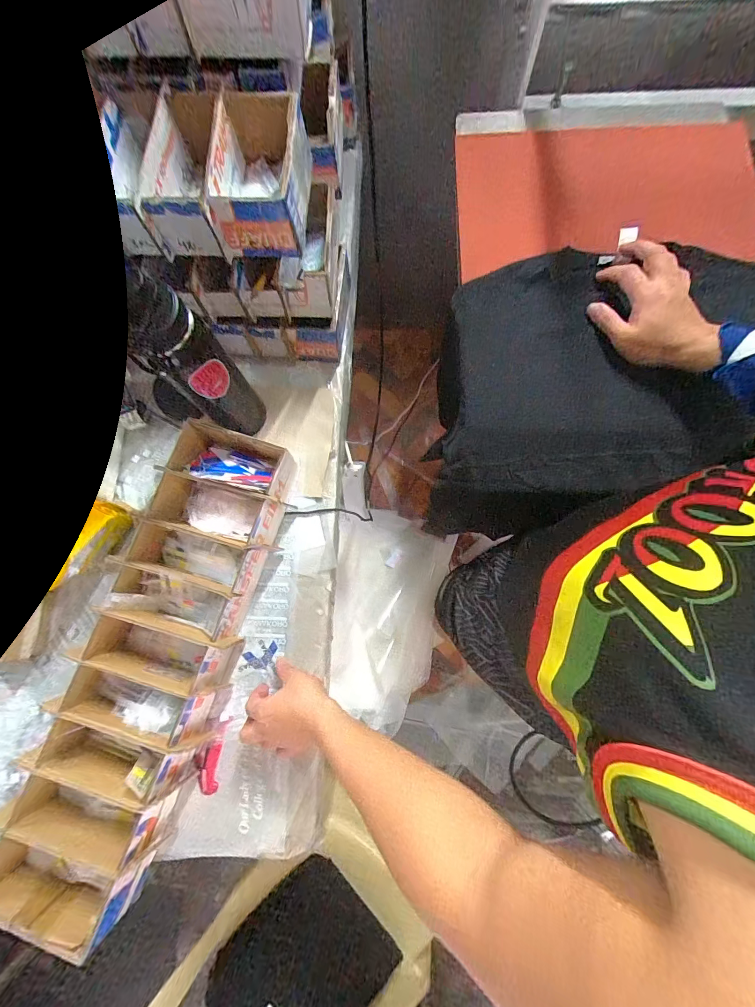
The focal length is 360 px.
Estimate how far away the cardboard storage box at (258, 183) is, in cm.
43.1
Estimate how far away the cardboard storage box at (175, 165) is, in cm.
43.9
